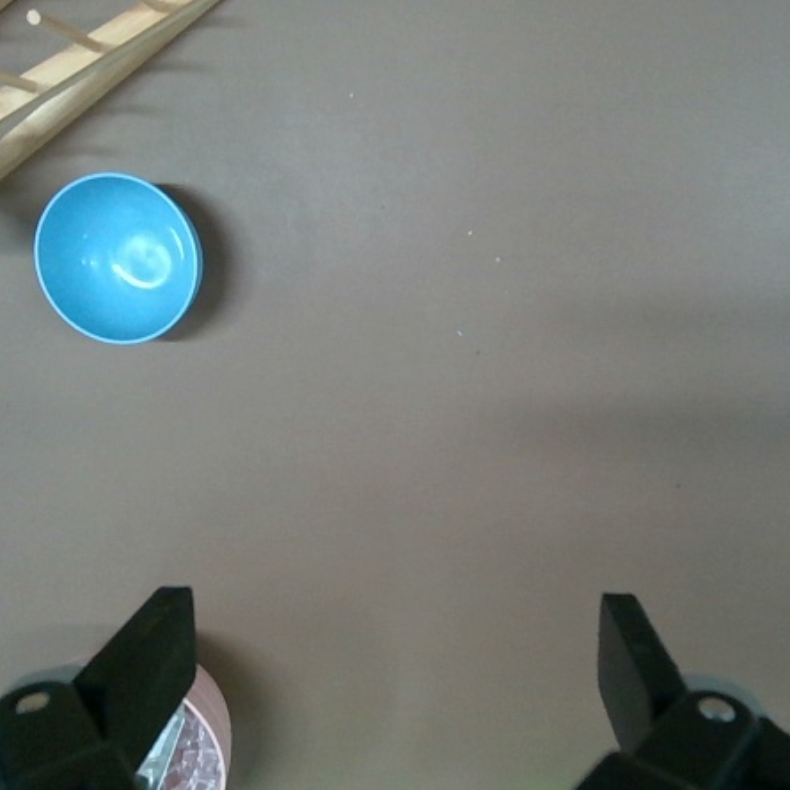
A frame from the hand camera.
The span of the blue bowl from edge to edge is 13.3 centimetres.
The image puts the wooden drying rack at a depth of 52.6 centimetres.
